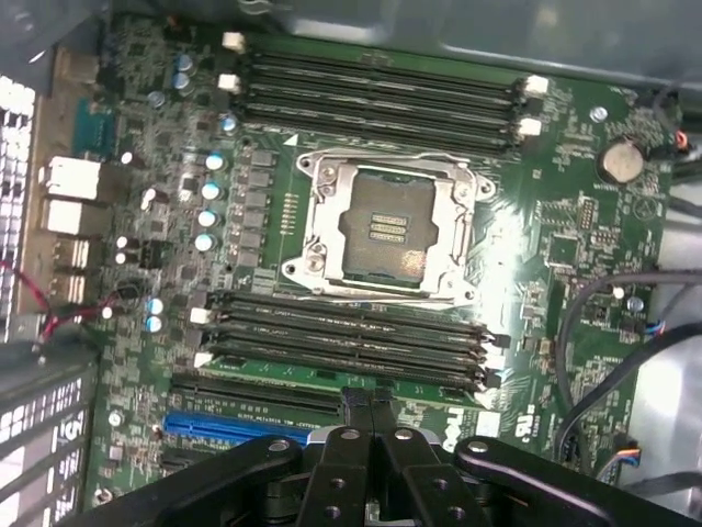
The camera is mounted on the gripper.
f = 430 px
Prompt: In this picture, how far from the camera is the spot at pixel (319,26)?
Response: ~220 millimetres

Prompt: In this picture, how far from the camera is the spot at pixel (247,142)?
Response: ~227 millimetres

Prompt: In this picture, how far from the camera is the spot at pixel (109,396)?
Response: ~234 millimetres

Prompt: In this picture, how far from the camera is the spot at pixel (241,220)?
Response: ~227 millimetres

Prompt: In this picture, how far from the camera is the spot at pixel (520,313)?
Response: ~229 millimetres

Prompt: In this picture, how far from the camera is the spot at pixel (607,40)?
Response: ~193 millimetres

